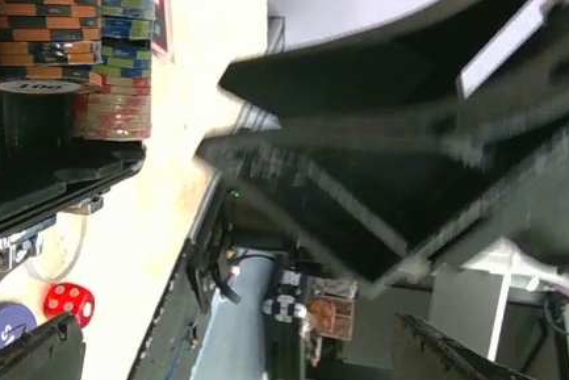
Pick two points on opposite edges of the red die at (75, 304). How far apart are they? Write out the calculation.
Real span: about 2.3 cm
Endpoints: (45, 296), (94, 310)
Span in the image = sqrt((94 - 45)^2 + (310 - 296)^2) = 51 px
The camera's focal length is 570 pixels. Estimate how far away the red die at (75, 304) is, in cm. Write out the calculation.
Distance = focal length * real span / span in the image = 570 * 2.3 / 51 = 25.7 cm
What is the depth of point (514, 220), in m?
0.179
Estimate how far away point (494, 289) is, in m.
1.102
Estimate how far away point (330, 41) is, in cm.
21.8
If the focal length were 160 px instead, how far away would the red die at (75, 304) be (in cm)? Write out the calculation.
Distance = focal length * real span / span in the image = 160 * 2.3 / 51 = 7.2 cm
